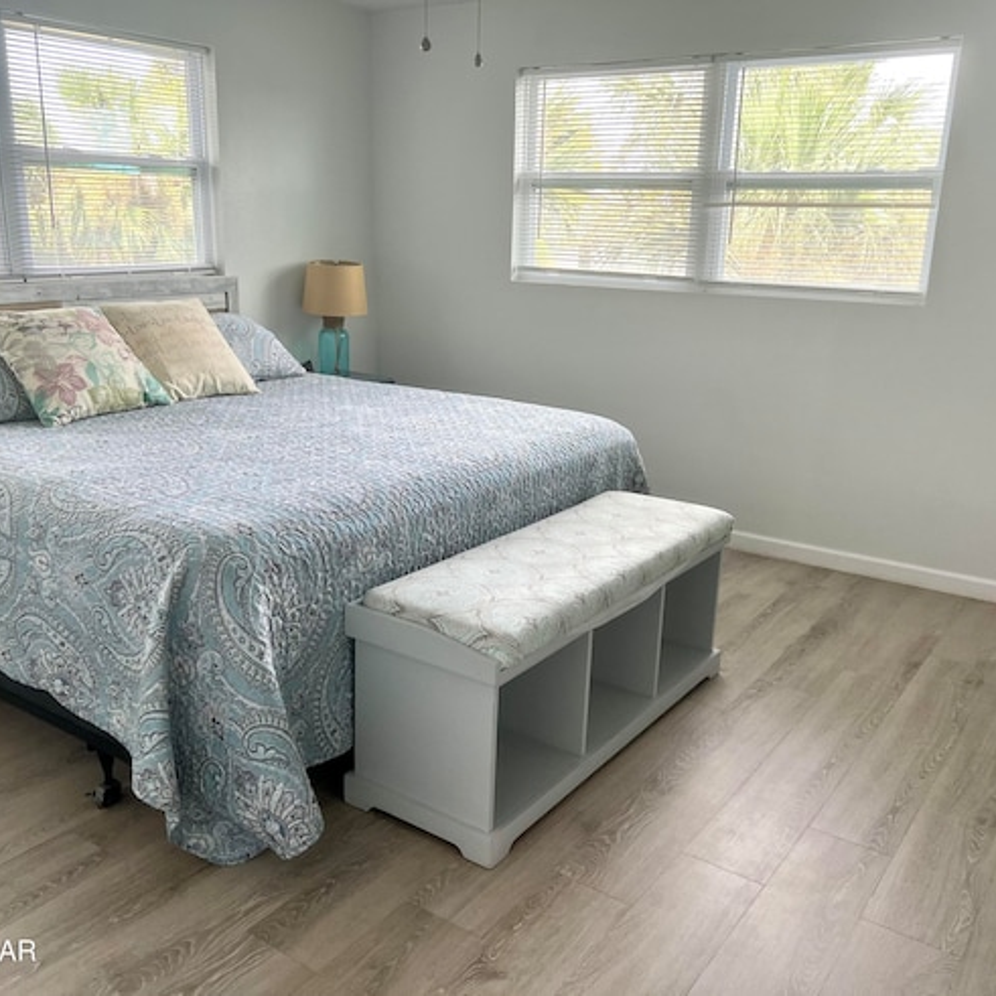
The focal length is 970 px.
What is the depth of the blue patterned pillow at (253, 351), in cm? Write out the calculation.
Edges: (211, 314), (306, 371)
True span ≈ 43.6 cm
Span in the image = sqrt((306 - 211)^2 + (371 - 314)^2) = 111 px
Depth = focal length * true span / span in the image = 970 * 43.6 / 111 = 381.0 cm
